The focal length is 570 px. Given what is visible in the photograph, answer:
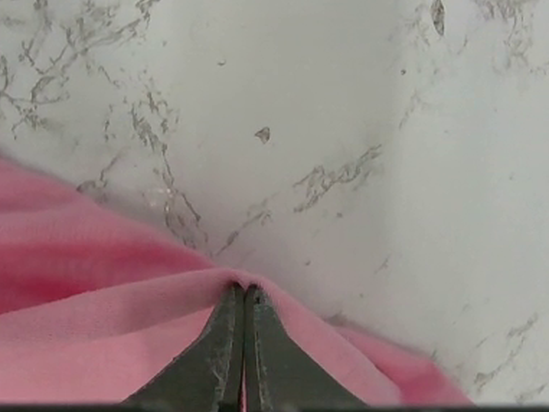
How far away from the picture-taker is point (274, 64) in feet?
0.632

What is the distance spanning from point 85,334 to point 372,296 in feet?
0.351

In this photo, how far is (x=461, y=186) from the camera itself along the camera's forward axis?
0.226 metres

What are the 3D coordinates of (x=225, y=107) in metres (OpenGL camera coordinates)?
(-0.016, 0.033, -0.189)

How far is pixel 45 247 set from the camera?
0.165 m

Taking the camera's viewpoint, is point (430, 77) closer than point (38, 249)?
No

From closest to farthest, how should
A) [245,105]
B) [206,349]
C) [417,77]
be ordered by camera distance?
[206,349] → [245,105] → [417,77]

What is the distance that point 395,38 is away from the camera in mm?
207

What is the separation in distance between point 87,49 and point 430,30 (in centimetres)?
12.3

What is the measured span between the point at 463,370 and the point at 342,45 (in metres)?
0.144

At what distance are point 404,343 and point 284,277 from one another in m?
0.061

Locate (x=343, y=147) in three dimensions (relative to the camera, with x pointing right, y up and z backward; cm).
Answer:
(2.5, 2.1, -20.6)

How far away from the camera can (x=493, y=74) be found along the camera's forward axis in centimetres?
22.4

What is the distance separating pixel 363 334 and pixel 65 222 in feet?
0.392

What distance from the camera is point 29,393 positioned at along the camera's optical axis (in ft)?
0.585

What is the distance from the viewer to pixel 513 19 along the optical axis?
224 millimetres

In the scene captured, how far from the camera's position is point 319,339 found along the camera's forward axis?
0.663ft

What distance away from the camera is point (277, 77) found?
0.635 ft

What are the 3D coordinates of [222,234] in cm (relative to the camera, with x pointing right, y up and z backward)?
(-1.8, -1.0, -19.4)

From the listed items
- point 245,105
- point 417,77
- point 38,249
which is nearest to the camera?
point 38,249

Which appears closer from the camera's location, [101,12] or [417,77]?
[101,12]

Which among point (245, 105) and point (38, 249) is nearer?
point (38, 249)

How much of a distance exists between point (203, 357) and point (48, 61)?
0.115 m
